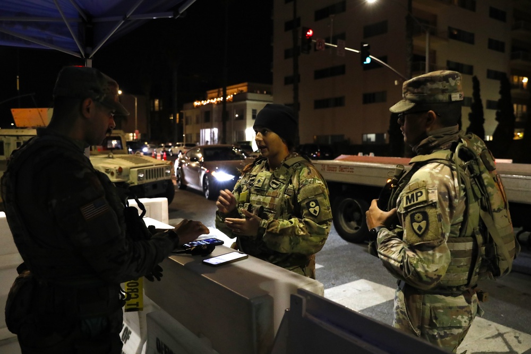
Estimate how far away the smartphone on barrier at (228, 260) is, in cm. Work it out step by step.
Endpoints: (206, 264), (245, 253)
Actual size ~ 20.5 cm
Apparent size = sqrt((245 - 206)**2 + (264 - 253)**2) = 41 px
Focal length ~ 410 px
Distance = focal length * actual size / apparent size = 410 * 20.5 / 41 = 205.0 cm
